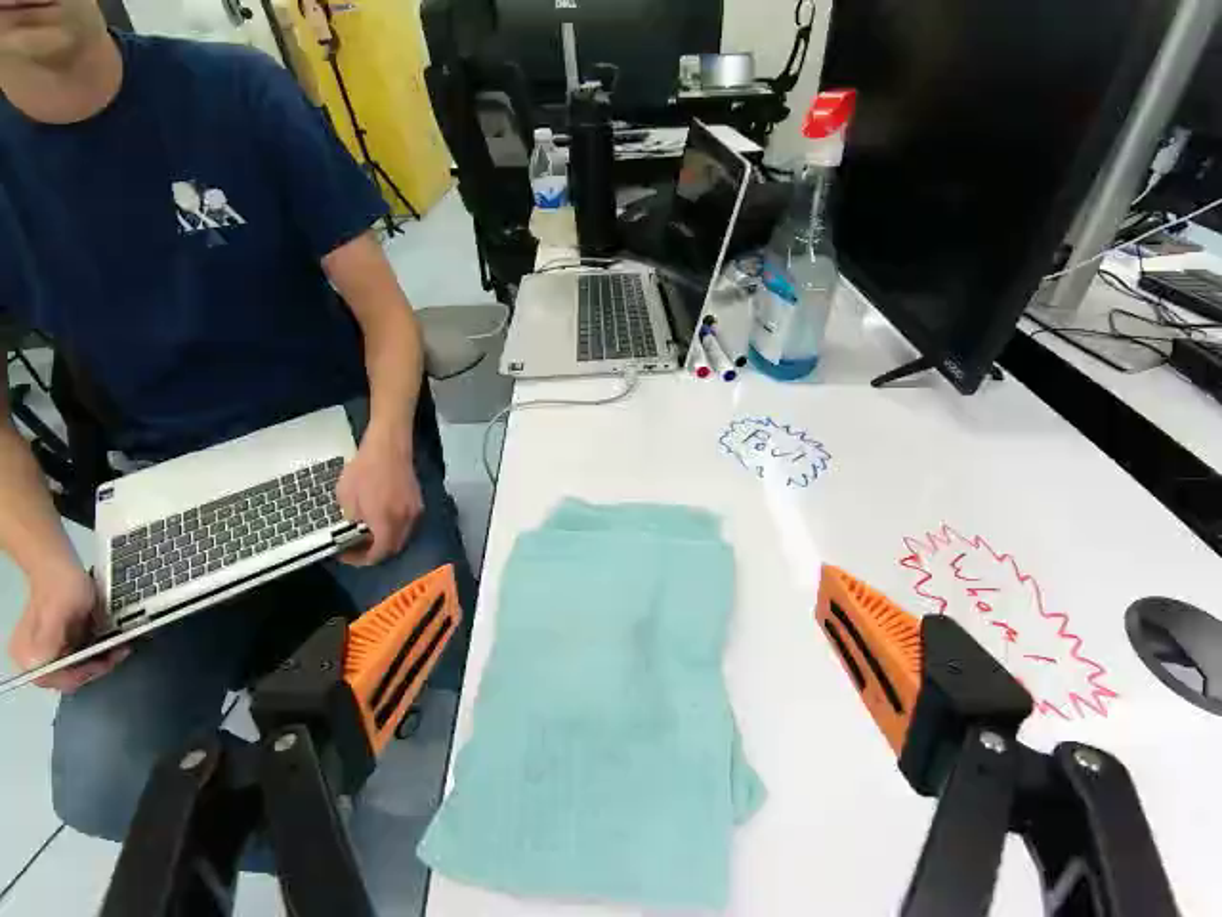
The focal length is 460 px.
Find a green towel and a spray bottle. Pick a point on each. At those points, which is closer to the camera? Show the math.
Green towel: pixel (602, 698), depth ≈ 27.5 cm
Spray bottle: pixel (795, 306), depth ≈ 48.7 cm
Compare the depths: 27.5 < 48.7
Closer to the camera: green towel
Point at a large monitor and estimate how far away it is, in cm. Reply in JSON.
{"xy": [993, 172], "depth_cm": 38.9}
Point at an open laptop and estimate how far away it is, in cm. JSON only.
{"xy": [596, 321], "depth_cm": 64.5}
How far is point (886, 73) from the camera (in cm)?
50.3
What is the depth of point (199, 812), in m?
0.091
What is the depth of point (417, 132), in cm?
335.8
